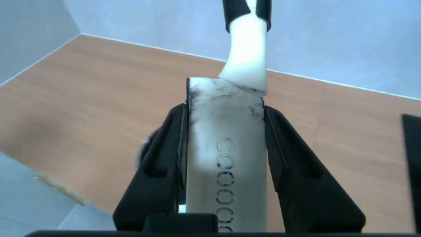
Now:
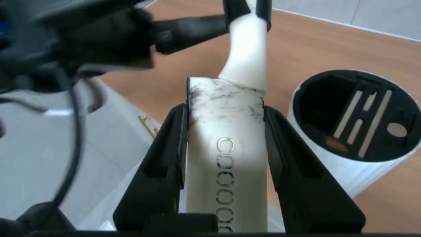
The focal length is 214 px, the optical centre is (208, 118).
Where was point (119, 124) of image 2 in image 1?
[29, 181]
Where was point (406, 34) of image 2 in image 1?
[273, 68]
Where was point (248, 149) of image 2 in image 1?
moved
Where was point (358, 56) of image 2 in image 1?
hidden
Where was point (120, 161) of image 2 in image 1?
[36, 223]
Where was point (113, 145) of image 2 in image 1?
[24, 206]
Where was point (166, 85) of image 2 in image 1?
[65, 138]
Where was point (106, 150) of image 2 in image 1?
[13, 215]
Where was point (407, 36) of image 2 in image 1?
[273, 69]
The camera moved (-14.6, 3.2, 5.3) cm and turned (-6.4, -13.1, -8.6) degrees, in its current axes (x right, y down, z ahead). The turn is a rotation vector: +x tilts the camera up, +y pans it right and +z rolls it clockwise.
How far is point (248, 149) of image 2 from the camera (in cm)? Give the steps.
Match in image 1: it moved, so can't triangulate
Depth by eye ~ 13.5 cm
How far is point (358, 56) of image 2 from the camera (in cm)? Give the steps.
Match in image 1: hidden, so can't triangulate
Depth by eye ~ 62.6 cm
